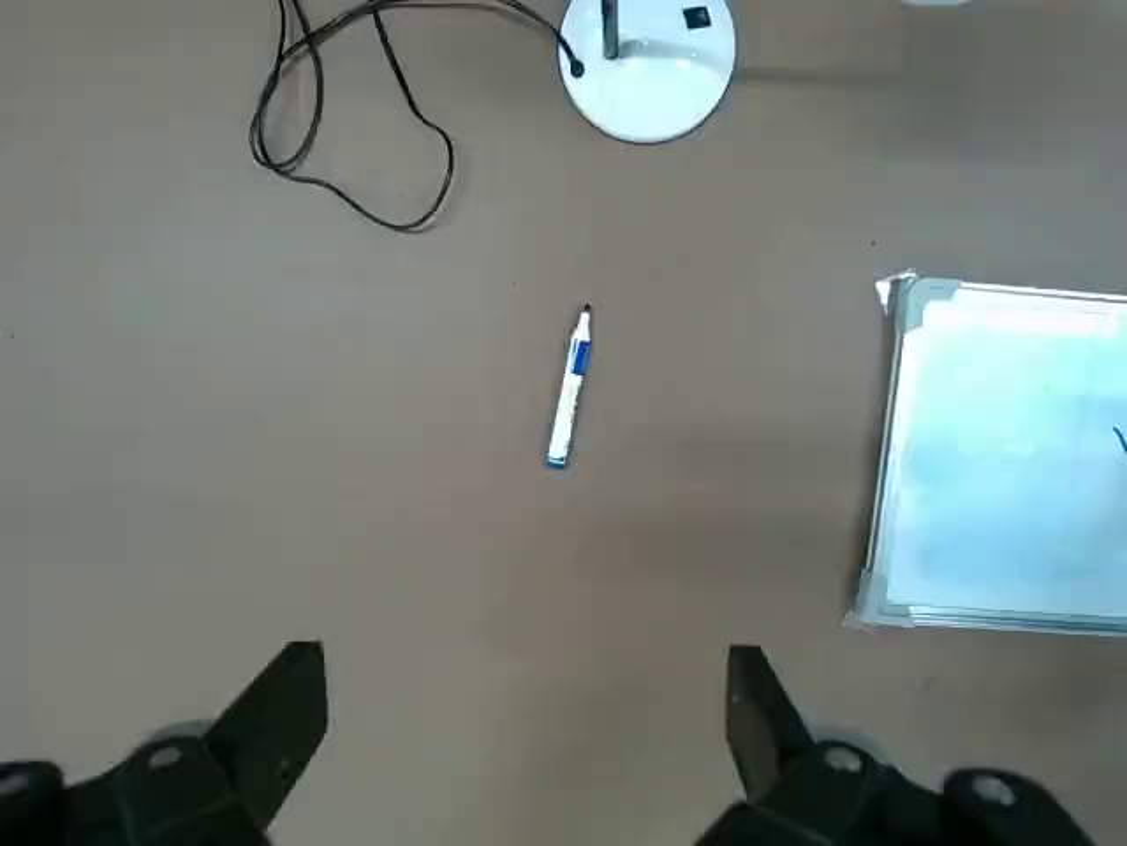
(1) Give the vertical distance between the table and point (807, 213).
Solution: about 0 mm
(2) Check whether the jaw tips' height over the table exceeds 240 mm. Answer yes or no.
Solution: yes
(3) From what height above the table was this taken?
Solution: about 570 mm
